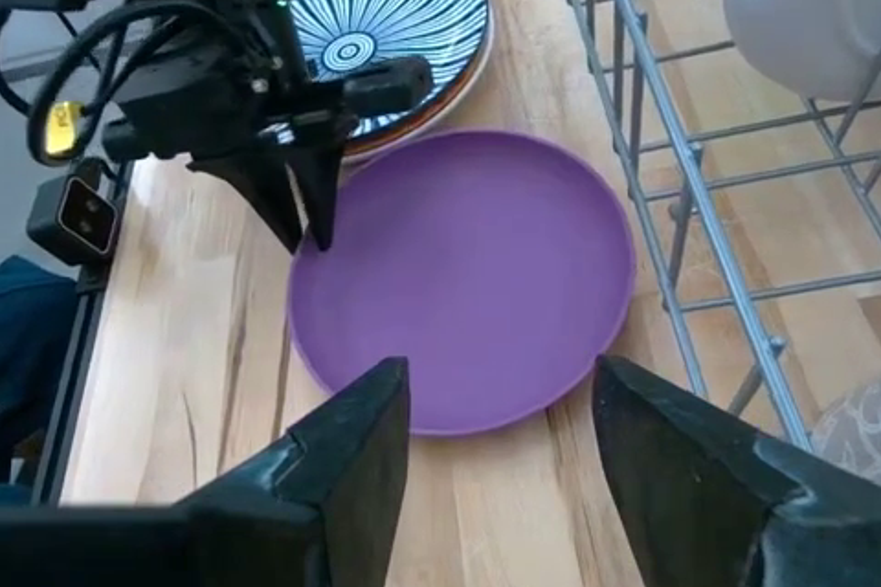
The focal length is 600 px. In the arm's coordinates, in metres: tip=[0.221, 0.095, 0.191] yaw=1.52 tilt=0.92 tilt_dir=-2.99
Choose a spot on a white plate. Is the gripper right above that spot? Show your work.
White plate: pixel (812, 2)
Going straight down, the gripper lands at: (581, 538)
Gap right in the picture ≈ 0.116 m
Gap up in the picture ≈ 0.175 m
Picture right, in the arm's axes = (cos(yaw), sin(yaw)) = (cos(1.52), sin(1.52)) = (0.051, 0.999)
Picture up, in the arm's axes = (-sin(yaw), cos(yaw)) = (-0.999, 0.051)
Move = gap right × picture right + gap up × picture up = 0.116 × (0.051, 0.999) + 0.175 × (-0.999, 0.051) = (-0.169, 0.125) m
New position = tip + move = (0.221, 0.095) + (-0.169, 0.125) = (0.052, 0.220) m
Distance to move = √((-0.169)² + 0.125²) = 0.210 m
Lined up (within 0.02 m)? 0.210 ≥ 0.02, so no
